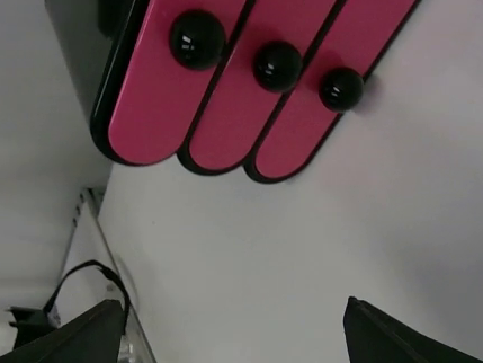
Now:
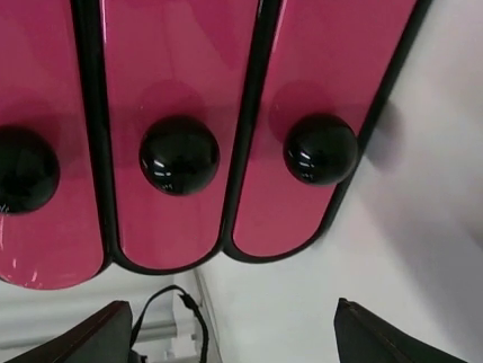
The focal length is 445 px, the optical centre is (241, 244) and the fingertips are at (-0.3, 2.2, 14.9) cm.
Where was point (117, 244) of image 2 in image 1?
[189, 135]
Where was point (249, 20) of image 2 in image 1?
out of view
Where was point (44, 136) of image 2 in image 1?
[221, 24]
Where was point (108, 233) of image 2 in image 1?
[189, 124]
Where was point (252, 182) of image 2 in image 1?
[288, 108]
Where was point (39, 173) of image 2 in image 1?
[218, 45]
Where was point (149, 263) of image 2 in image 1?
[199, 160]
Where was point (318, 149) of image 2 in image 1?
[345, 86]
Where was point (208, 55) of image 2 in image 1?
[311, 7]
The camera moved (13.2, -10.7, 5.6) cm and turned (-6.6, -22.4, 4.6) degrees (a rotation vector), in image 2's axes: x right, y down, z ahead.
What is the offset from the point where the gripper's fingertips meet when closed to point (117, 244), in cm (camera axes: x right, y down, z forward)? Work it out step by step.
Match in image 1: (189, 135)
Lens distortion: small
Without the rotation = (189, 135) rotated by (6.6, 22.4, -4.6) degrees = (356, 72)
Disparity in x = 356 - 117 = 239 px
Pixels from centre = 356 - 241 = 115 px
Depth = (focal length × move right - pixels from centre × move ahead) / disparity = (445 × 13.2 - 115 × 5.6) / 239 = (5874 - 644) / 239 = 5230 / 239 = 21.9 cm
Right of the camera = (x - centre x) × depth / focal length = (117 - 241) × 21.9 / 445 = -6.1 cm
Down from the camera = (y - centre y) × depth / focal length = (244 - 244) × 21.9 / 445 = 0.0 cm
From the fingertips = (right, down, depth) - fingertips = (-6.1, 0.0, 21.9) - (-0.3, 2.2, 14.9) = (-5.8, -2.2, 7.0) cm
Between the fingers? no
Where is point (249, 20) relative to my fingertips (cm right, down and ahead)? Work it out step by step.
Match in image 1: out of view, so can't triangulate
Depth by eye ≈ 14.7 cm
Right of the camera = (x - centre x) × depth / focal length = (249 - 241) × 14.7 / 445 = 0.3 cm
Down from the camera = (y - centre y) × depth / focal length = (20 - 244) × 14.7 / 445 = -7.4 cm
From the fingertips = (right, down, depth) - fingertips = (0.3, -7.4, 14.7) - (-0.3, 2.2, 14.9) = (0.6, -9.6, -0.2) cm
Between the fingers? no
